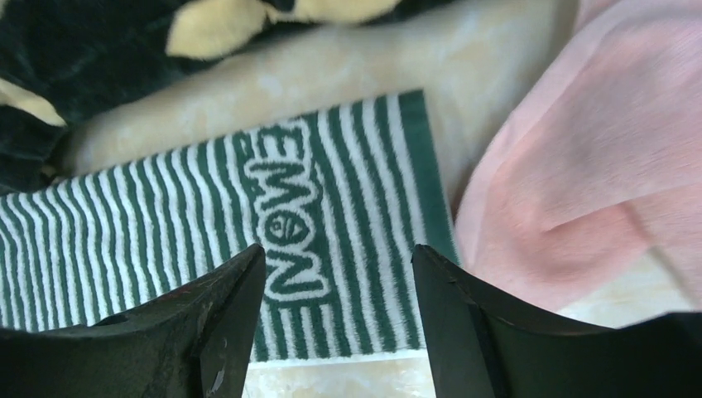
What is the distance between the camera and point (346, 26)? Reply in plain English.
The distance from the camera to point (346, 26) is 26.4 cm.
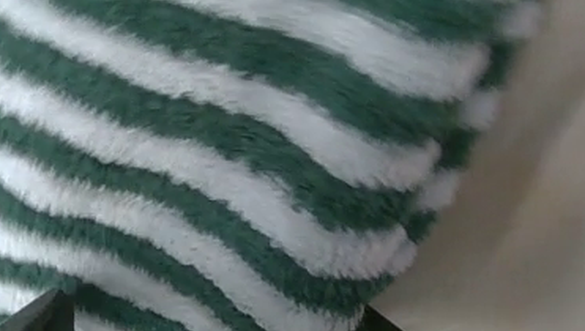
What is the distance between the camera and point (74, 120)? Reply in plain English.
The distance from the camera to point (74, 120) is 13.3 cm.
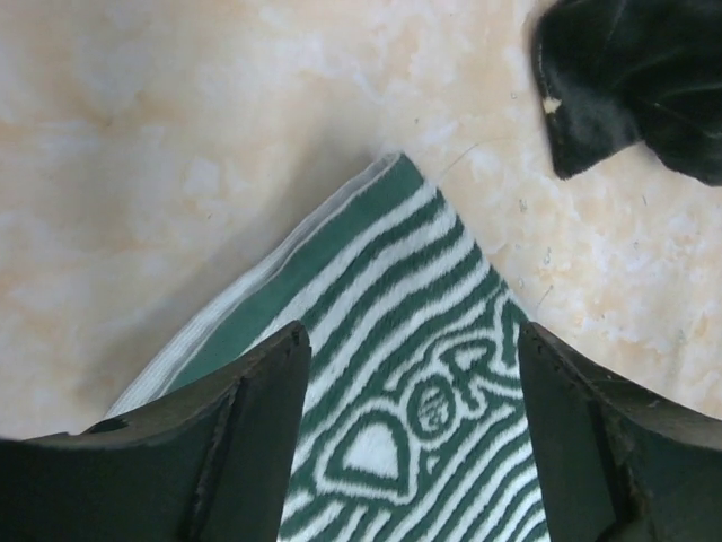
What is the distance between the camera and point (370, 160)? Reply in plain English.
The distance from the camera to point (370, 160) is 24.7 cm.
